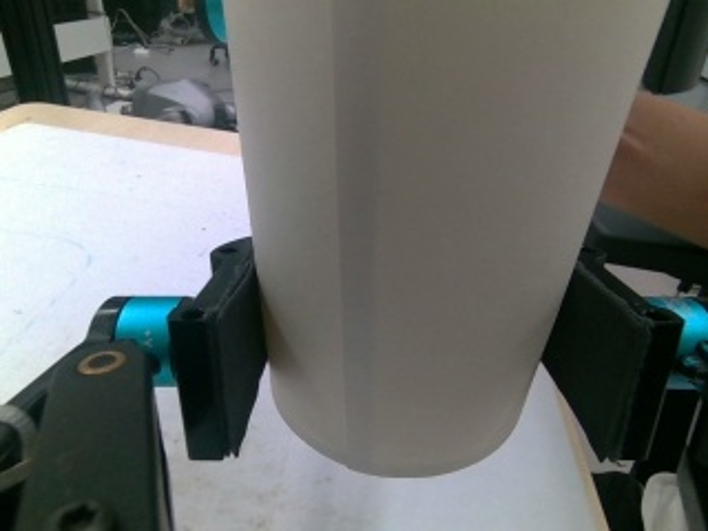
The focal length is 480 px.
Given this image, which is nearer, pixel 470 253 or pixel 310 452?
pixel 470 253

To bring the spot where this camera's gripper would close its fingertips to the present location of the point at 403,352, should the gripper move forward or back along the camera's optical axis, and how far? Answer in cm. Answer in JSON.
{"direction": "back", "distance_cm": 3.4}

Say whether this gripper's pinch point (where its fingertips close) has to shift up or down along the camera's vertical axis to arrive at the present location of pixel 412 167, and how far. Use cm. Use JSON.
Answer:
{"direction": "up", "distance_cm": 2.1}

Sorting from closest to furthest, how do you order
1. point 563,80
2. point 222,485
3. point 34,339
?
point 563,80 < point 222,485 < point 34,339

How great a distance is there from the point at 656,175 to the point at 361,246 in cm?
30.0

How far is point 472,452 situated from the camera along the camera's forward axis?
0.306ft

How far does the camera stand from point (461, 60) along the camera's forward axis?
0.057 m

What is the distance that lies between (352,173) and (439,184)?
12mm

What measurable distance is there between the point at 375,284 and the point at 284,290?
19 mm

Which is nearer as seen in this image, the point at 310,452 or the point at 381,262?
the point at 381,262

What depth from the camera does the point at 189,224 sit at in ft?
1.235

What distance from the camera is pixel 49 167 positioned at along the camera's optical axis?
1.402ft

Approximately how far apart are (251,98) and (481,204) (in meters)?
0.037

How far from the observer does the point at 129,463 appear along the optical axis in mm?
53

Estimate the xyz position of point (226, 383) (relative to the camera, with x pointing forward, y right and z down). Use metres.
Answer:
(0.079, -0.021, 0.019)

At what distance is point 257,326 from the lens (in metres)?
0.093

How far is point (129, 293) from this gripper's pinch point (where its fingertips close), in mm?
241

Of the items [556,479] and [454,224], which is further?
[556,479]

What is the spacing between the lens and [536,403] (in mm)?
268

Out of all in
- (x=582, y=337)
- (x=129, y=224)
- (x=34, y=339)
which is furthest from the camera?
(x=129, y=224)

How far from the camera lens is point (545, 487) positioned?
22.4cm

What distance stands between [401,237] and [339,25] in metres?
0.029

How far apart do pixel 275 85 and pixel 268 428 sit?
0.198m

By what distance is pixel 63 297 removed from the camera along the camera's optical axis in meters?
0.290

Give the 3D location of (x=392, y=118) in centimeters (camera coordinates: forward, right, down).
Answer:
(6.1, 0.5, -1.9)

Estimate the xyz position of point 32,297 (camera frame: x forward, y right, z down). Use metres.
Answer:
(0.287, -0.192, 0.019)

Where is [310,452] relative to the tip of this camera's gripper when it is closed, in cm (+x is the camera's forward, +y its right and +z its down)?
(11.1, -3.1, 8.0)
